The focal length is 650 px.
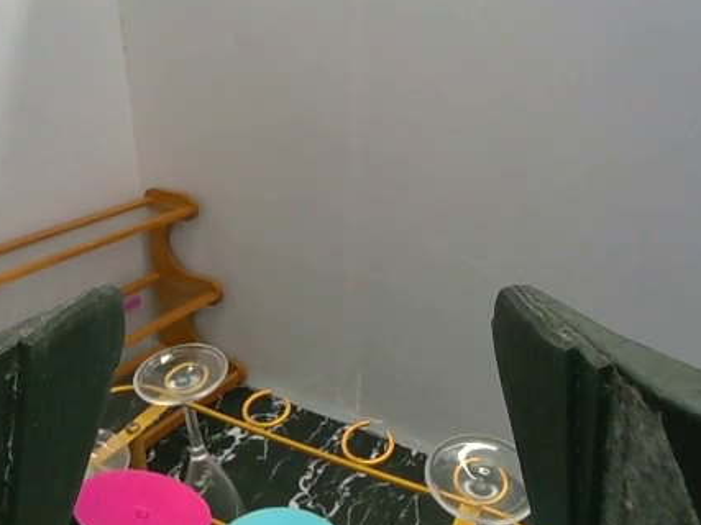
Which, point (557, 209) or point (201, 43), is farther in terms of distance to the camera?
point (201, 43)

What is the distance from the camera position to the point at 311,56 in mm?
815

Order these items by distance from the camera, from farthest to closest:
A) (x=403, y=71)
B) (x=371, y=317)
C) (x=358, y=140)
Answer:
(x=371, y=317), (x=358, y=140), (x=403, y=71)

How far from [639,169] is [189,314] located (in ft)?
2.35

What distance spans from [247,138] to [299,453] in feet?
1.46

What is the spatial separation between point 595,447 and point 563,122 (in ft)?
2.17

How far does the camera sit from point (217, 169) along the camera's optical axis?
953 mm

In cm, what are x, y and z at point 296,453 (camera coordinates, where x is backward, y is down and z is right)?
(-90.9, 26.3, -7.5)

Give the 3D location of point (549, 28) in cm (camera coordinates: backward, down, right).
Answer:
(-67.4, -24.9, 21.2)

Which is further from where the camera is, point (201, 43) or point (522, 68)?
point (201, 43)

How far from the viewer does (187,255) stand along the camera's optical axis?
1.04 meters

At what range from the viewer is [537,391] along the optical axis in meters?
0.12

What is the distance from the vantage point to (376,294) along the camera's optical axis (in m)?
0.90

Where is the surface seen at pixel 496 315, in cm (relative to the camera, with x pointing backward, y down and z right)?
(-15.1, 1.2, 3.4)

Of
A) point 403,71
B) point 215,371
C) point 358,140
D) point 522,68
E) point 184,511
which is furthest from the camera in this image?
point 358,140

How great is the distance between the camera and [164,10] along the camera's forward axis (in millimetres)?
886

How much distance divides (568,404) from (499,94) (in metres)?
0.67

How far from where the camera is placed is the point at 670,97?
645 millimetres

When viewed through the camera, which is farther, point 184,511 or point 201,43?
point 201,43

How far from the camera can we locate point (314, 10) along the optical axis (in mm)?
789

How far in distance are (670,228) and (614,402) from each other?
0.68 m

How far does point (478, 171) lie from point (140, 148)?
544 mm

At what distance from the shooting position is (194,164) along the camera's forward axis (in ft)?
3.18
